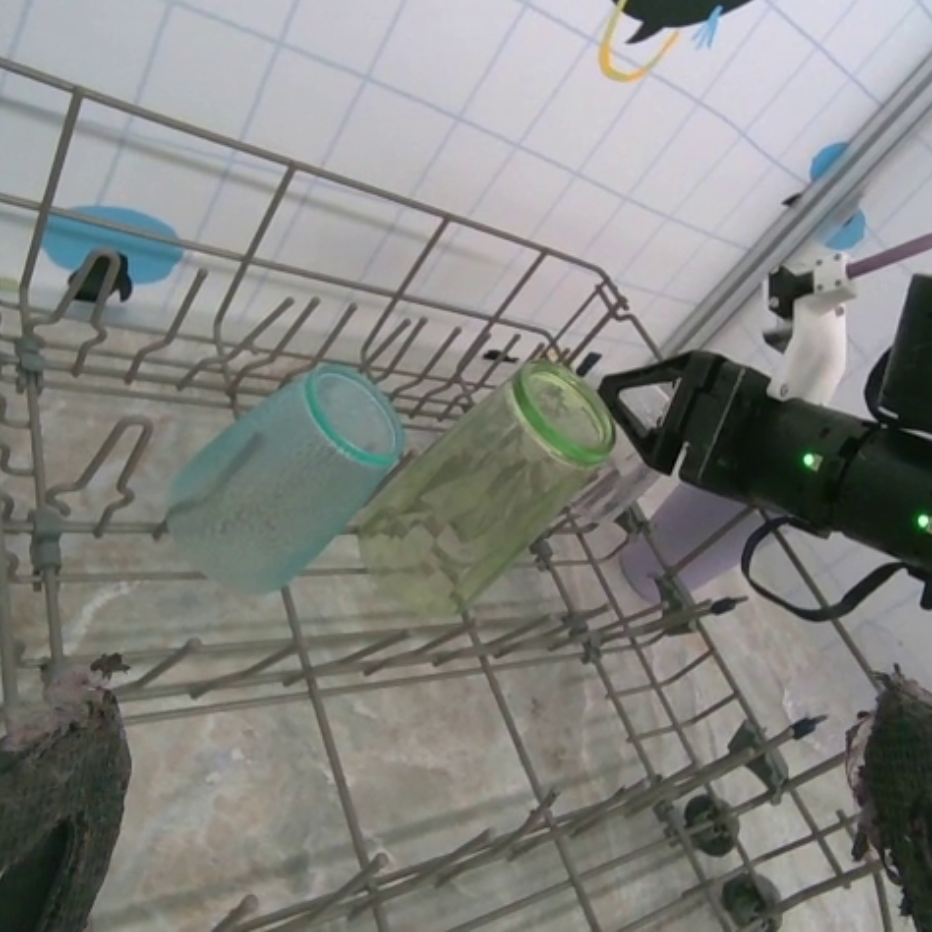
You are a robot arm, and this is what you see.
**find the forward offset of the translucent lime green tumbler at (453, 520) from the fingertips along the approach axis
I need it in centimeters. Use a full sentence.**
Along the tool axis, the translucent lime green tumbler at (453, 520) sits beyond the tool tip by 26.4cm.

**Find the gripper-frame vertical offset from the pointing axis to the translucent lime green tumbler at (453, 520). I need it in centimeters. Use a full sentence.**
The gripper's vertical error to the translucent lime green tumbler at (453, 520), expressed in its own frame, is 13.2cm down.

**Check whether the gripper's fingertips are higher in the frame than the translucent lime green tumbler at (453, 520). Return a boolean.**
False.

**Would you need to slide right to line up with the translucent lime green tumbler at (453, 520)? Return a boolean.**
false

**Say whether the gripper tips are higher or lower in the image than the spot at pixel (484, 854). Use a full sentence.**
In the image, the gripper tips appear higher than the spot at pixel (484, 854).

